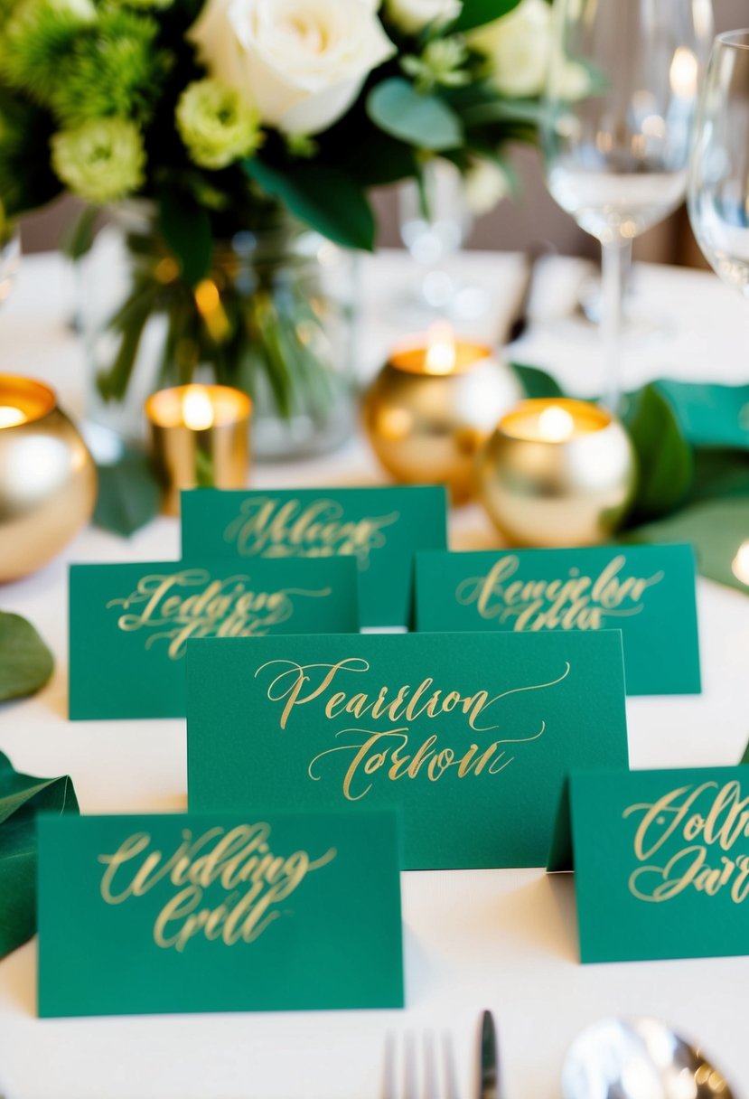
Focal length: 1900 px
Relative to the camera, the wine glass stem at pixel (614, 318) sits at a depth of 796 millimetres.
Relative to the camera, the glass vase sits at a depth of 799 millimetres.
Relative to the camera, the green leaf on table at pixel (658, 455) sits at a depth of 758 millimetres.
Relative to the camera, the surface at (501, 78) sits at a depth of 782 millimetres.
